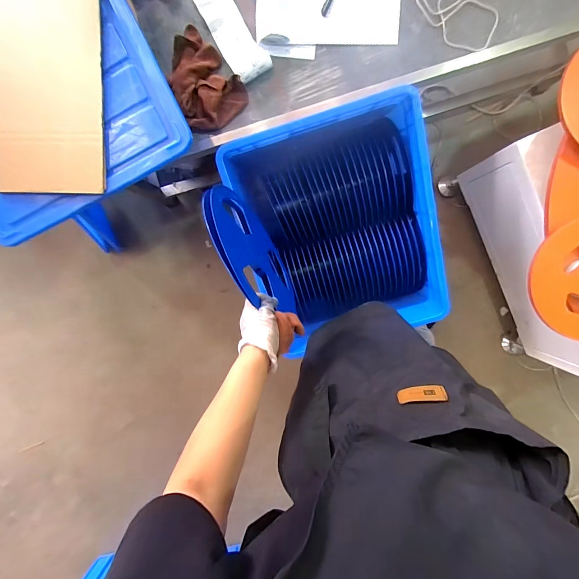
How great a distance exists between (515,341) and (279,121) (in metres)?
1.148

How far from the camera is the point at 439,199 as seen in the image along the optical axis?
1.185m

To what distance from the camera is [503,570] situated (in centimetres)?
17.8

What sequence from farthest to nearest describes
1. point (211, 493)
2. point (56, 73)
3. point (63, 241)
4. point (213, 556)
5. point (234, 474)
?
1. point (63, 241)
2. point (56, 73)
3. point (234, 474)
4. point (211, 493)
5. point (213, 556)

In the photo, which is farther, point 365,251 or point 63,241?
point 63,241

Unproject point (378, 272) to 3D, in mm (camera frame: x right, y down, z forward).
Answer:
(255, -48, 868)

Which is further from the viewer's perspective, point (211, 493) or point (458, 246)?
point (458, 246)

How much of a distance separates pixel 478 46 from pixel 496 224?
49.8 cm

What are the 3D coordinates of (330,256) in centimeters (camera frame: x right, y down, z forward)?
(11.7, -9.5, 86.7)

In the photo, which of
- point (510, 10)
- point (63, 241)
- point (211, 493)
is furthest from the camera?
point (63, 241)

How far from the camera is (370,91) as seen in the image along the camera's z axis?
0.736 metres

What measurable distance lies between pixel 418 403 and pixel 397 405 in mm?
25

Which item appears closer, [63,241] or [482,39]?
[482,39]

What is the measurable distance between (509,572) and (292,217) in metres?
0.748

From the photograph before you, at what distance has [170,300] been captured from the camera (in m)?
1.351

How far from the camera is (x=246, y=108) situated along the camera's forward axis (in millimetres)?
752

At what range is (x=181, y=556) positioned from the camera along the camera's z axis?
19.1 cm

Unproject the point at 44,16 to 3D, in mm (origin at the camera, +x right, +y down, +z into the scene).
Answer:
(-488, -544, 604)

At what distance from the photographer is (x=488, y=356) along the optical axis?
1.231 metres

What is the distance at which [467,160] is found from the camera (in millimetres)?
1185

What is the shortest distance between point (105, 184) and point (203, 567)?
68.1cm

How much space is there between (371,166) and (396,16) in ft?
1.100

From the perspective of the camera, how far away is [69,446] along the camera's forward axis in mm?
1375
